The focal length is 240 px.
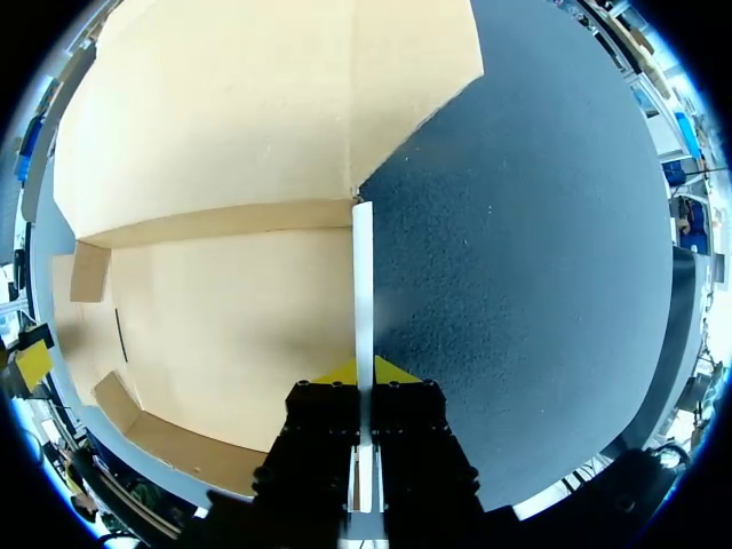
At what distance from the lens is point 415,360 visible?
11.1cm

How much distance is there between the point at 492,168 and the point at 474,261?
0.051 meters

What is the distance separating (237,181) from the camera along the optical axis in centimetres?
10.1

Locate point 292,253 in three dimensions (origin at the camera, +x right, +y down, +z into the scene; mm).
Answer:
(-35, -10, 105)

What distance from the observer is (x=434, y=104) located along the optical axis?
102 mm

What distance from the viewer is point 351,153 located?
0.338 ft

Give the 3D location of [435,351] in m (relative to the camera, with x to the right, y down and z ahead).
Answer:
(0.033, 0.038, 0.111)

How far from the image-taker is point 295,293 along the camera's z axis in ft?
0.348

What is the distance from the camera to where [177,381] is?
11.0 cm

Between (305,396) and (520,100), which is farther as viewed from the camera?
(520,100)

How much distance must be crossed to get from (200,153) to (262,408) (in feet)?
0.486

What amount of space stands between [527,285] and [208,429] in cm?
21.5

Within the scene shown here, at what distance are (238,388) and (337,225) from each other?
103mm

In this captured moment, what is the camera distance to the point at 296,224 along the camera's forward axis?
0.106 m

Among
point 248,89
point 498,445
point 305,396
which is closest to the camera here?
point 305,396

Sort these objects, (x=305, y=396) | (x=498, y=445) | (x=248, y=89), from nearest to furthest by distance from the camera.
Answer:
(x=305, y=396) → (x=248, y=89) → (x=498, y=445)

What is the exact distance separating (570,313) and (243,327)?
0.626 ft

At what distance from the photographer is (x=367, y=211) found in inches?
2.71

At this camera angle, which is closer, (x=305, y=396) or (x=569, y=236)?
(x=305, y=396)

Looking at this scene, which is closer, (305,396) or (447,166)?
(305,396)

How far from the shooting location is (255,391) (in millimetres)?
109

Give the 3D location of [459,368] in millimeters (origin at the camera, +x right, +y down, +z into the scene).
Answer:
(47, 49, 112)

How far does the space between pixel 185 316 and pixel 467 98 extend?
202mm
